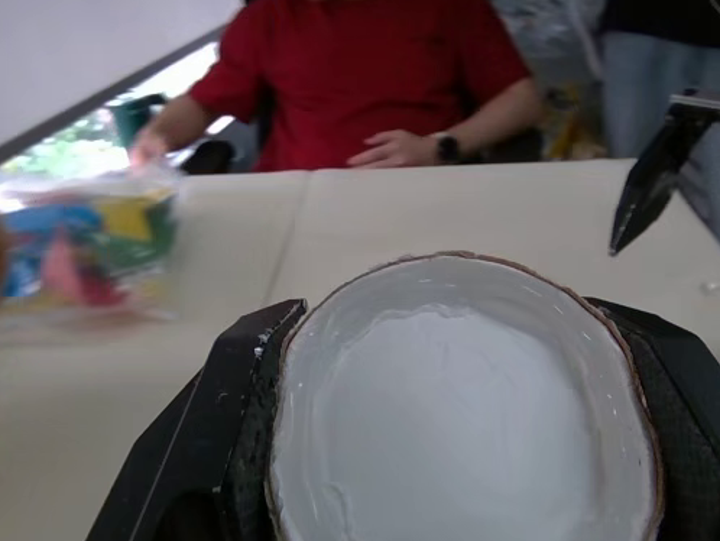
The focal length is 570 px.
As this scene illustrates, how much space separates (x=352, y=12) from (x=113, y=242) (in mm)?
603

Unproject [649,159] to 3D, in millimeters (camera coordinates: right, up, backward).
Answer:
(133, 51, -255)

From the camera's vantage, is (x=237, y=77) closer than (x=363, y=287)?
No

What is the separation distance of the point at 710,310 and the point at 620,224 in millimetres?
206

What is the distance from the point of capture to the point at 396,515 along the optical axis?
0.214 feet

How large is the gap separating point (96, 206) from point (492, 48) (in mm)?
676

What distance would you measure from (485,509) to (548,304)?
0.096 ft

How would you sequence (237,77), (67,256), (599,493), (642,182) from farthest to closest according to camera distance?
1. (237,77)
2. (67,256)
3. (642,182)
4. (599,493)

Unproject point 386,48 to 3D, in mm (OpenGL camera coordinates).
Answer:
(43, 355, -909)

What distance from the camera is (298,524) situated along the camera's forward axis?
0.063 meters

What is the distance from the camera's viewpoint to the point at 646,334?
73 millimetres

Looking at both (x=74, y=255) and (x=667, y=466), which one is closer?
(x=667, y=466)

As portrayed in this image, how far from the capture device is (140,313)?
46.7cm

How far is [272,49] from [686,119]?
817mm

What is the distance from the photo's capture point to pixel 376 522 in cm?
6.5

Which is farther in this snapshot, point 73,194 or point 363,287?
point 73,194

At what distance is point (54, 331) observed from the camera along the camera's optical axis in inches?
17.72

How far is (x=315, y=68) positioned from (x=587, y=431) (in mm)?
934

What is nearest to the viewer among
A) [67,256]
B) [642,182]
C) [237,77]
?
[642,182]

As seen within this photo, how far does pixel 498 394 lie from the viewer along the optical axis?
0.074 meters

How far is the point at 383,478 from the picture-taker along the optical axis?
0.068 meters

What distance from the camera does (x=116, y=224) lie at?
0.494 meters

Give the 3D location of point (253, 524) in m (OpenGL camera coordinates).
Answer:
(-0.012, -0.029, -0.064)
